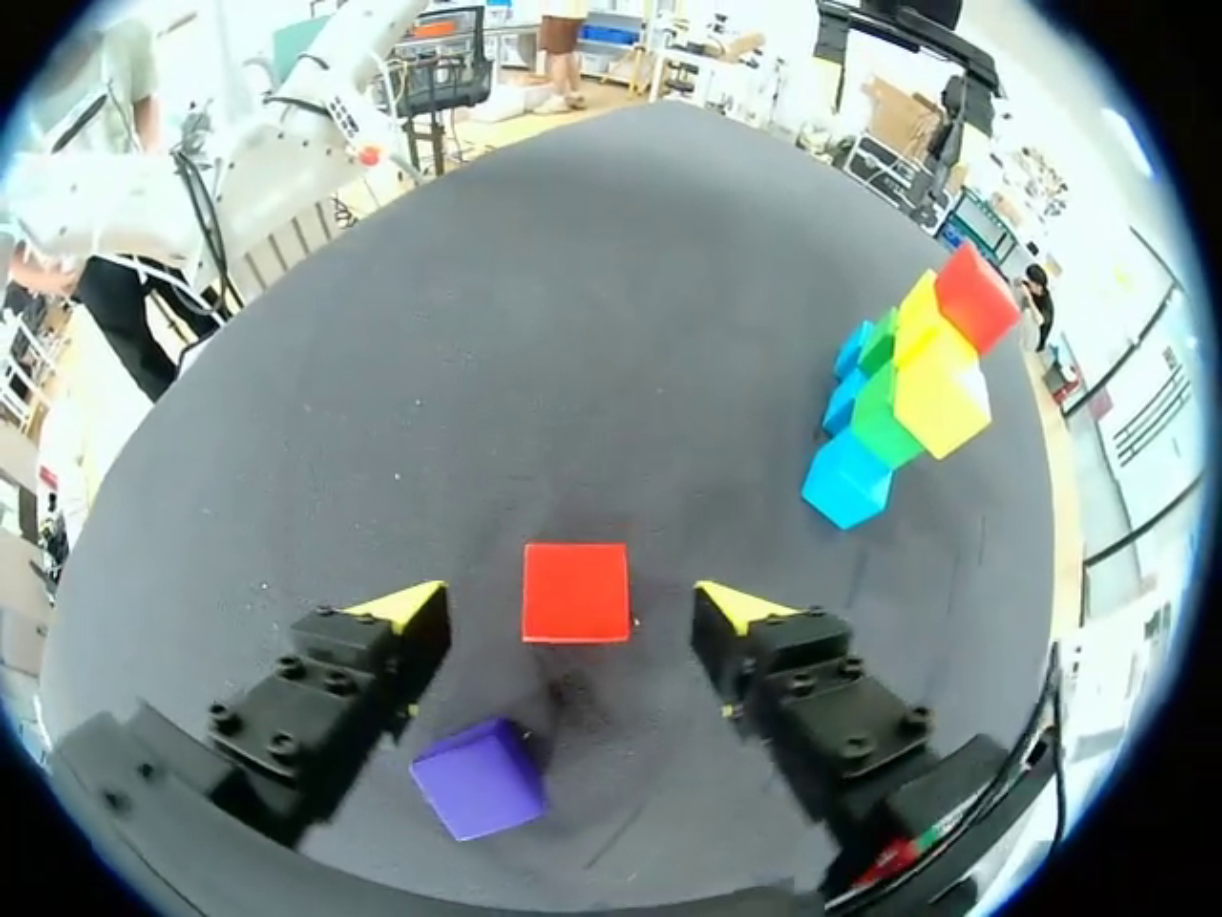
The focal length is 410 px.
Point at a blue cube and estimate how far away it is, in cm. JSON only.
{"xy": [846, 486], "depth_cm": 14.3}
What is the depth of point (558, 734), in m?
0.115
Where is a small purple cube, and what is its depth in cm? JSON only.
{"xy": [478, 778], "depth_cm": 8.1}
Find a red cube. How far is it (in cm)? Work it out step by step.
Location: (575, 583)
Edge pixels: (524, 594), (627, 594)
Span in pixels = 627 - 524 = 103 px
Physical span ≈ 3.0 cm
Distance from the camera = focal length × physical span / span in pixels = 410 × 3.0 / 103 = 11.9 cm
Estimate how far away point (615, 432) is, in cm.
17.2
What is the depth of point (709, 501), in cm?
16.1
